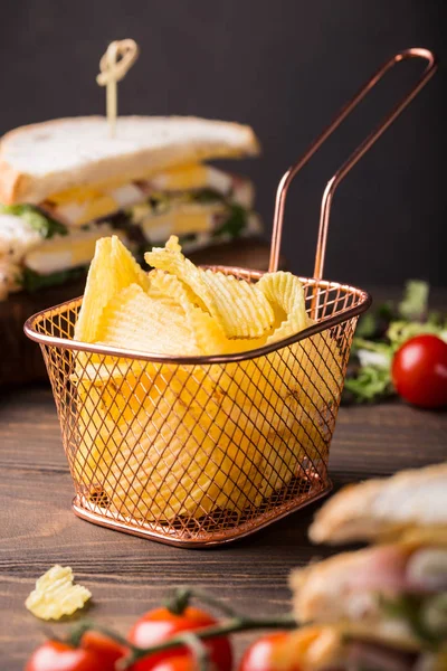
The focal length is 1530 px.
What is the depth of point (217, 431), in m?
0.437
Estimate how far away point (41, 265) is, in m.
0.631
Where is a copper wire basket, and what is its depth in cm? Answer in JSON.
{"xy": [209, 405], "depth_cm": 43.3}
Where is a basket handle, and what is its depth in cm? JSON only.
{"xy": [351, 158], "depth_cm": 48.6}
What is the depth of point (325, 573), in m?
0.342
